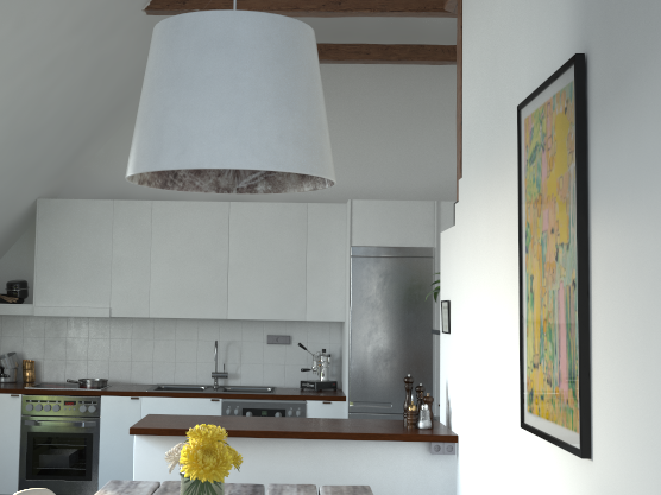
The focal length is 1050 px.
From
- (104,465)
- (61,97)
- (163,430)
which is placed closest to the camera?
(163,430)

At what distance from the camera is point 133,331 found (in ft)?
27.7

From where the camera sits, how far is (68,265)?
26.3 ft

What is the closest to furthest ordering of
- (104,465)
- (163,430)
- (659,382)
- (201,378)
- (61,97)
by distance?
(659,382), (163,430), (61,97), (104,465), (201,378)

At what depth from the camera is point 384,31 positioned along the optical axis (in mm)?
8691

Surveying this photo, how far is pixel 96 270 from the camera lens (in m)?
8.03

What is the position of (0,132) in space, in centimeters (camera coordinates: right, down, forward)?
(-201, -70, 630)

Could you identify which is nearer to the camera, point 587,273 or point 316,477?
point 587,273

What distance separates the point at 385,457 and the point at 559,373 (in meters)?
2.27

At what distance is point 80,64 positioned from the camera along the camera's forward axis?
6.62 m

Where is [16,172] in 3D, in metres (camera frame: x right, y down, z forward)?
(-2.17, -0.52, 7.14)

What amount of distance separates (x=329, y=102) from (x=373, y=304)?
1.85 meters

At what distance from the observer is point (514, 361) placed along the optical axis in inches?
163

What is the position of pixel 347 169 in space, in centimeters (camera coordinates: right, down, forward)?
(14, -64, 861)

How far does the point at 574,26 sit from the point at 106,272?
540cm

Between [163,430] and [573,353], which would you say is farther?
[163,430]

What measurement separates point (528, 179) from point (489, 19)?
4.01 feet

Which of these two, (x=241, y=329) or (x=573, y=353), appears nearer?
(x=573, y=353)

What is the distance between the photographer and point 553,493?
3521mm

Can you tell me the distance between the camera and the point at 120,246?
8042mm

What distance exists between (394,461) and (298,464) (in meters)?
0.49

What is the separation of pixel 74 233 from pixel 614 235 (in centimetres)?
582

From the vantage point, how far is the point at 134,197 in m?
8.53
